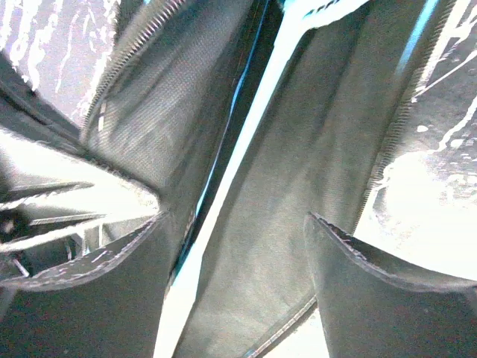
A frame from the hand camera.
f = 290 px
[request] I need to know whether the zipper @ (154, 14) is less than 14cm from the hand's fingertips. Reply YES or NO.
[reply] YES
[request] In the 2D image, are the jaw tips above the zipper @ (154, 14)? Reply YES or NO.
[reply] NO
